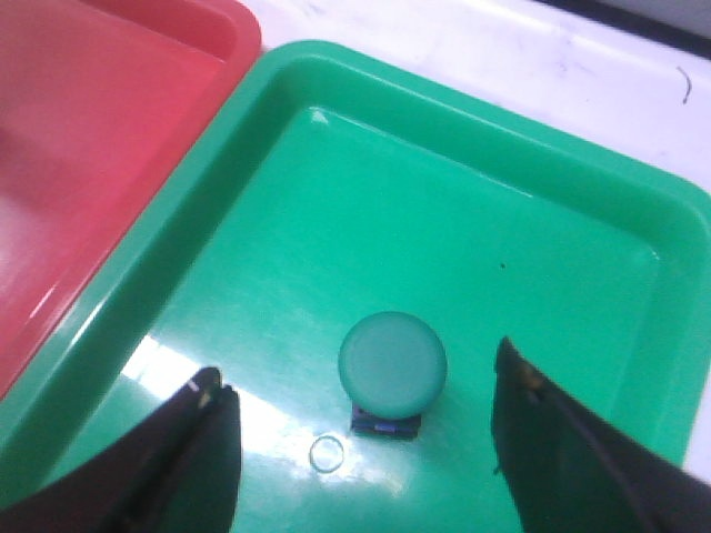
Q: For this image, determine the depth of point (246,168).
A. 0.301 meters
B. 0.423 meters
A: A.
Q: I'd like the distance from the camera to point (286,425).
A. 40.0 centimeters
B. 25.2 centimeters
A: B.
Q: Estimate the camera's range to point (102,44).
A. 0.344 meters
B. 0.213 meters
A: A.
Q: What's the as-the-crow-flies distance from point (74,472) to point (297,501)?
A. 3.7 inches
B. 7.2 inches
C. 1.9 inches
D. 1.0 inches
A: B.
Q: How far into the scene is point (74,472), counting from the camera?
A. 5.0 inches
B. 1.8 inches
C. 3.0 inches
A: C.
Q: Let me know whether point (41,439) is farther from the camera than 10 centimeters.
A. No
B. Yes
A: B.
